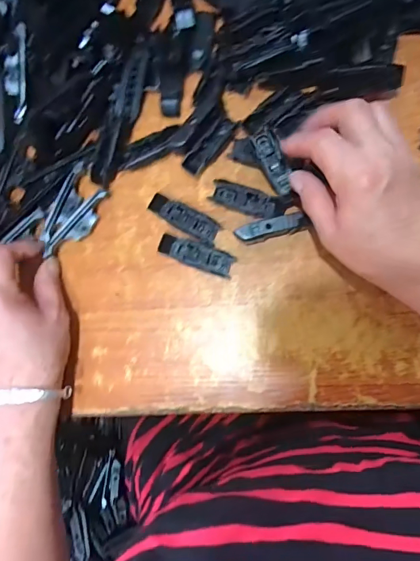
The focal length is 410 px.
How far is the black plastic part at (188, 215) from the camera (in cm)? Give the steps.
Opposite edges: (151, 200), (216, 236)
Real size ≈ 6.7 cm
Size in pixels = sqrt((216 - 151)^2 + (236 - 200)^2) = 74 px
Distance = focal length * real size / size in pixels = 410 * 6.7 / 74 = 37.1 cm
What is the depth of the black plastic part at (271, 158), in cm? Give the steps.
Opposite edges: (260, 130), (288, 195)
Real size ≈ 6.1 cm
Size in pixels = sqrt((288 - 260)^2 + (195 - 130)^2) = 71 px
Distance = focal length * real size / size in pixels = 410 * 6.1 / 71 = 35.2 cm
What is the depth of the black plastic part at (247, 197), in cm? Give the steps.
Opposite edges: (214, 190), (283, 213)
Real size ≈ 6.5 cm
Size in pixels = sqrt((283 - 214)^2 + (213 - 190)^2) = 73 px
Distance = focal length * real size / size in pixels = 410 * 6.5 / 73 = 36.5 cm
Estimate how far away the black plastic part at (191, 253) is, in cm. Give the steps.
Opposite edges: (159, 242), (231, 266)
Real size ≈ 6.7 cm
Size in pixels = sqrt((231 - 159)^2 + (266 - 242)^2) = 76 px
Distance = focal length * real size / size in pixels = 410 * 6.7 / 76 = 36.1 cm
